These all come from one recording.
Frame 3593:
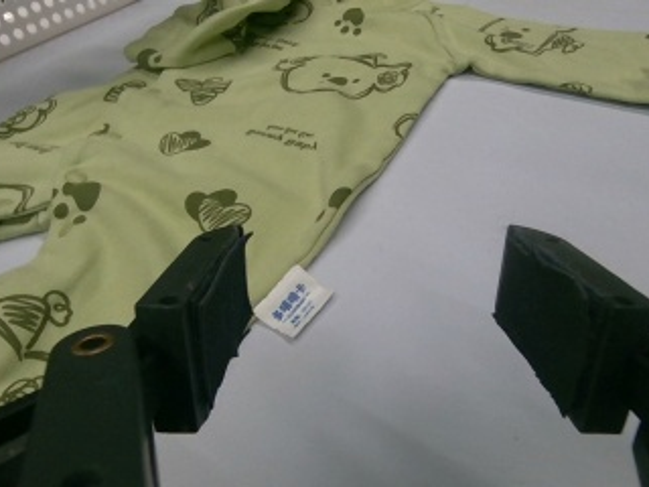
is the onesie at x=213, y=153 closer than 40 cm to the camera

Yes

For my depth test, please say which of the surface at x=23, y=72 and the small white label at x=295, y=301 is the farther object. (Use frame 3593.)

The surface at x=23, y=72

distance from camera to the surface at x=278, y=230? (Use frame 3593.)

19.3 cm

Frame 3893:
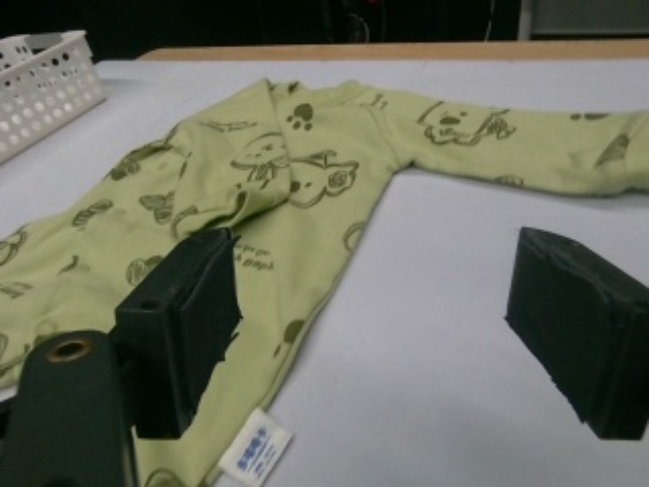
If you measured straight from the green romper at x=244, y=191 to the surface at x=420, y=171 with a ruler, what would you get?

11.9 cm

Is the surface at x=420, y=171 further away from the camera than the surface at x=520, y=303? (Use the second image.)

Yes

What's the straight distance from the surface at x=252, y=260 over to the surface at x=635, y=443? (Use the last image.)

19.9 cm

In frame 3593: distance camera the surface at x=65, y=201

21.0 cm

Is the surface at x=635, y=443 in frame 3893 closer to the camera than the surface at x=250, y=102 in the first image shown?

Yes

